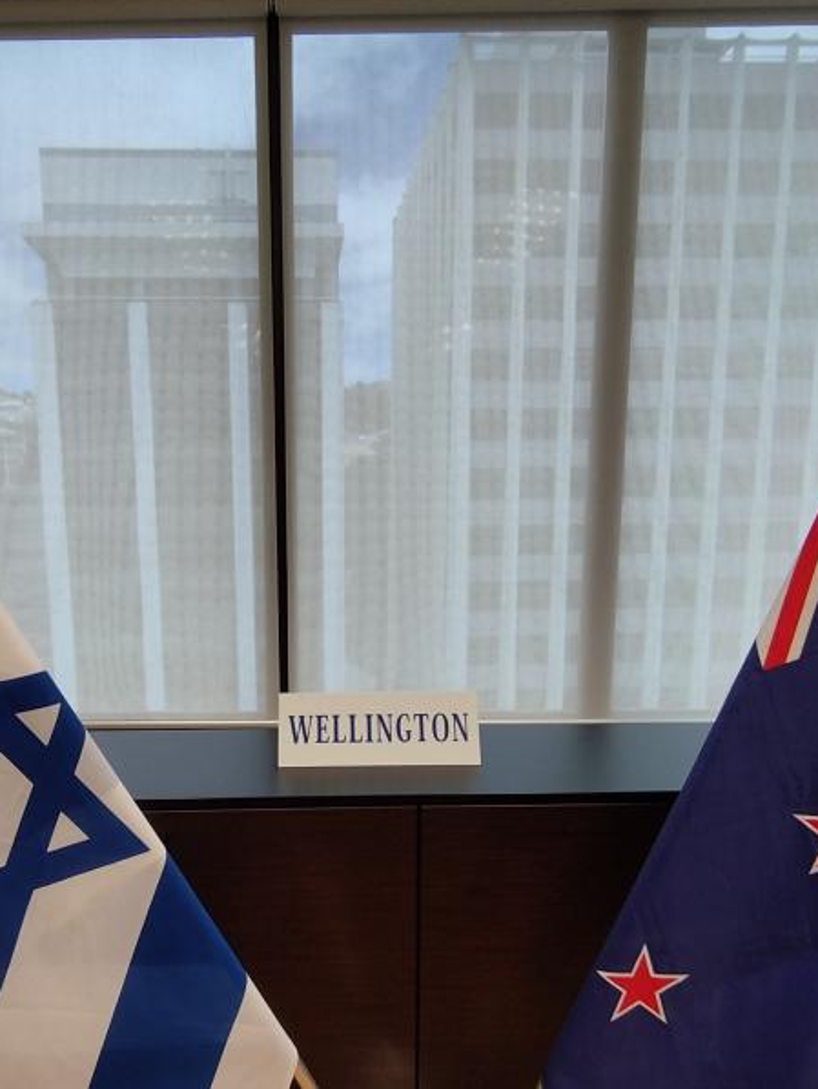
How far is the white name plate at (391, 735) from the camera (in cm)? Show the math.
Opposite edges: (277, 730), (480, 730)
Physical size: about 37.5 cm
Apparent size = 480 - 277 = 203 px
Focal length: about 680 px
Distance = focal length * physical size / apparent size = 680 * 37.5 / 203 = 125.6 cm
